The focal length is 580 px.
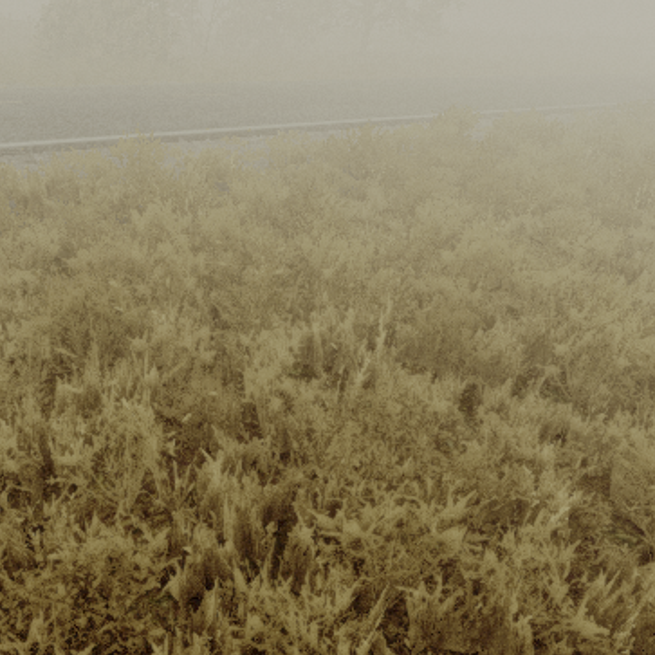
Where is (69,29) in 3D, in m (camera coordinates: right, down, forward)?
(-9.40, -10.81, 20.01)

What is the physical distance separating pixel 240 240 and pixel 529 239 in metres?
3.42

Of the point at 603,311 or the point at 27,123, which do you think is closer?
the point at 603,311

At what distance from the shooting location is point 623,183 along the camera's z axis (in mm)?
8765

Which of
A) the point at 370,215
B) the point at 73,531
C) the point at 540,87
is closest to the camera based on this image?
the point at 73,531

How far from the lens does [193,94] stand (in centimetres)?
1404

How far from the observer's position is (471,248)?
201 inches

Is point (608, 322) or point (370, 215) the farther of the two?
point (370, 215)

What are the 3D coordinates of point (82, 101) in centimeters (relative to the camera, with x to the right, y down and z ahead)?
(-534, -488, 1194)

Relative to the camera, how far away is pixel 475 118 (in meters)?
11.1

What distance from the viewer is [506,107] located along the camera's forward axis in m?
16.3

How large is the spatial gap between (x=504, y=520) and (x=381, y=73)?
24.0 meters

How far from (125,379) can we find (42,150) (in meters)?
7.13

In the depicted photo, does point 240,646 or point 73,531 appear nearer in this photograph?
point 240,646

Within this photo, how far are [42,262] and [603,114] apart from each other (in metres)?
13.7

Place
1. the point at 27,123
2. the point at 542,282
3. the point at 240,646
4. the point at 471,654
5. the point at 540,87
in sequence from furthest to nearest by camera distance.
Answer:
the point at 540,87 > the point at 27,123 > the point at 542,282 > the point at 471,654 > the point at 240,646

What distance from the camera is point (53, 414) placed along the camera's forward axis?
2.91 meters

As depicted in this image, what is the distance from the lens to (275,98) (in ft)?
47.3

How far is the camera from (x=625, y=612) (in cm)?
248

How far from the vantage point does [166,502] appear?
289 cm

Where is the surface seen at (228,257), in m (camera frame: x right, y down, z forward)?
(-0.88, -0.61, 4.94)

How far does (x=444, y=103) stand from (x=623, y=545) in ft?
47.4

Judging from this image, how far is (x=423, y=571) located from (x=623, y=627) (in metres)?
0.79
